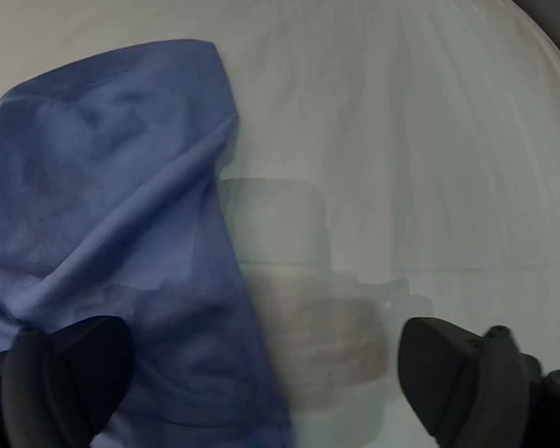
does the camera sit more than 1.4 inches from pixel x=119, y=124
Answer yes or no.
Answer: Yes.
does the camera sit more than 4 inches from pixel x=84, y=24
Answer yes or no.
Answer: Yes.
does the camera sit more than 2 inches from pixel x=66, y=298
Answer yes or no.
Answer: Yes.
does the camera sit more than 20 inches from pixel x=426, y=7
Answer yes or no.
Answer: No.
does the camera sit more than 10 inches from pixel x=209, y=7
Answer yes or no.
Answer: No.
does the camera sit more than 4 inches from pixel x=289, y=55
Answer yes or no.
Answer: Yes.
